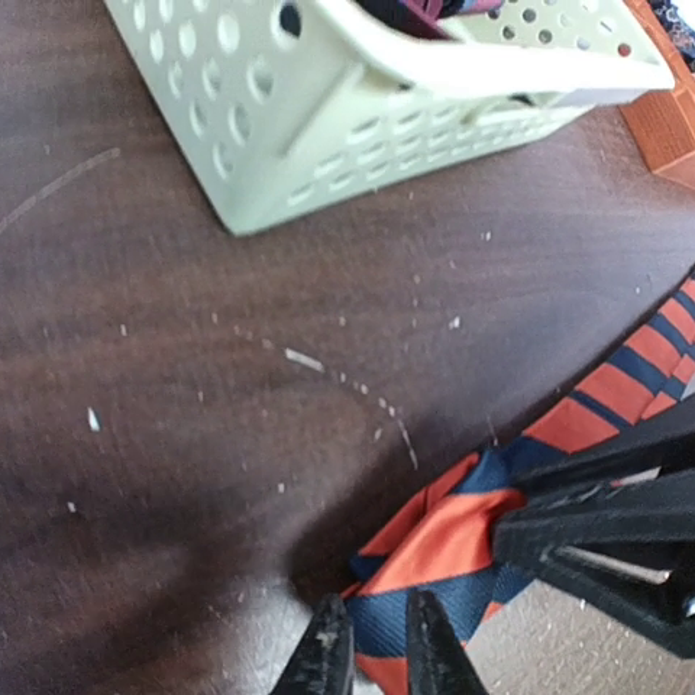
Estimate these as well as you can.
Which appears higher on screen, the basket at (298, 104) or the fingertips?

the basket at (298, 104)

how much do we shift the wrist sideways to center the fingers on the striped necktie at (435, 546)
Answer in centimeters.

right: 1.4 cm

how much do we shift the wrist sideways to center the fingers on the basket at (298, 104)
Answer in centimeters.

left: 1.6 cm

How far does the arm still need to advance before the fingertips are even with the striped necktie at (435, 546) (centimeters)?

roughly 2.6 cm

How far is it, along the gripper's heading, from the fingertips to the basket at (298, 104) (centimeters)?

roughly 2.9 cm

